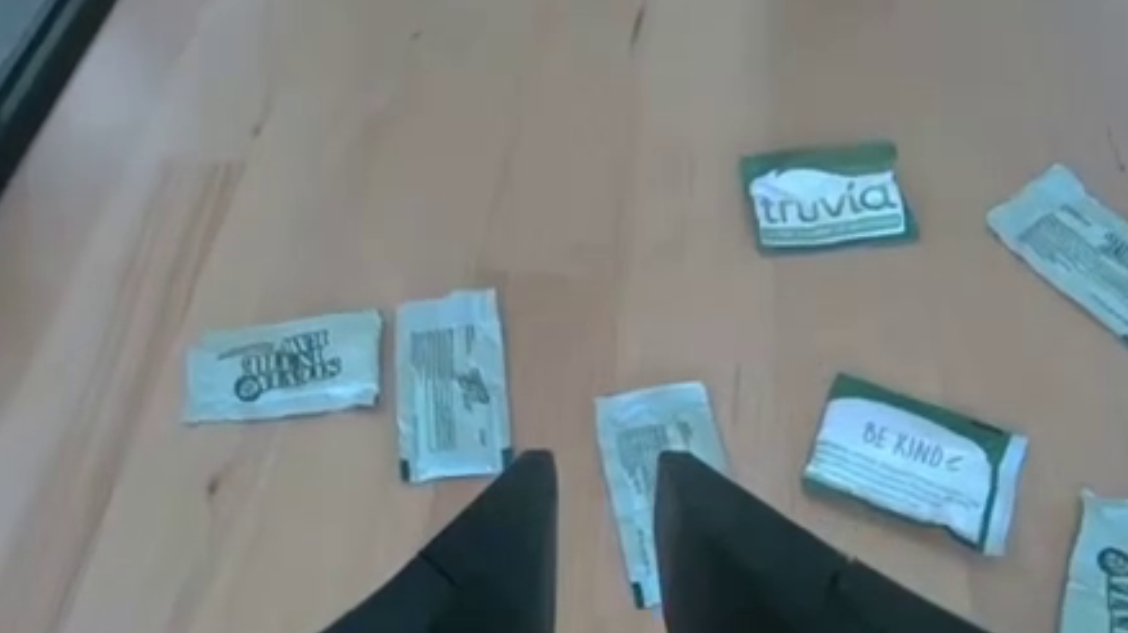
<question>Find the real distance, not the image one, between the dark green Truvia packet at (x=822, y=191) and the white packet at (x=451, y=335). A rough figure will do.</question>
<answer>5 in.</answer>
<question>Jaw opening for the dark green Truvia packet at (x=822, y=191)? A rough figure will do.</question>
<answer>2 in.</answer>
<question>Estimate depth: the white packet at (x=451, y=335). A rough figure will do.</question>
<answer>10 in.</answer>
